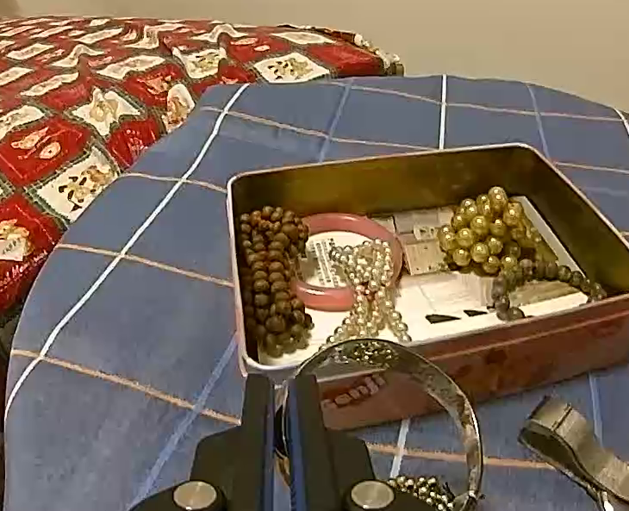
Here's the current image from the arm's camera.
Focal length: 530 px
Quick one: depth of the surface at column 92, row 88, in cm? Answer in a sentence.
Answer: It's about 54.1 cm away.
which is deeper the surface at column 233, row 203 or the surface at column 136, row 416
Answer in a sentence.
Answer: It would be the surface at column 233, row 203.
From the camera, how far is the surface at column 451, row 12, in cm? Tell me briefly.
Answer: Somewhere near 140.3 cm.
Please determine how far apart the surface at column 92, row 88 and the surface at column 451, row 12 are. In cm, please. Answer in a sentence.
Answer: I get 120.3 cm.
Not the pixel distance, the real one: how far is the surface at column 233, row 203 from the surface at column 136, row 416, in cm? Tell me briefly.
Answer: Looks like 13.0 cm.
From where this photo was taken, how far away is the surface at column 594, row 357, in cm? Tell me briefly.
Answer: 23.2 cm from the camera.
What's the distance between the surface at column 594, row 357 and the surface at column 451, row 216, in cm? Tell me briefly.
Answer: ~12.5 cm
